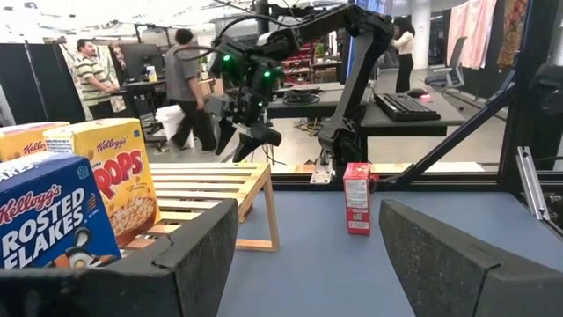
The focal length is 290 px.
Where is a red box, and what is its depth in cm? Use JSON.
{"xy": [356, 175], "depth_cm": 50.0}
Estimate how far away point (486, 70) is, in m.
4.689
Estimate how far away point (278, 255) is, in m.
0.508
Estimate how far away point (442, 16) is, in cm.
488.1
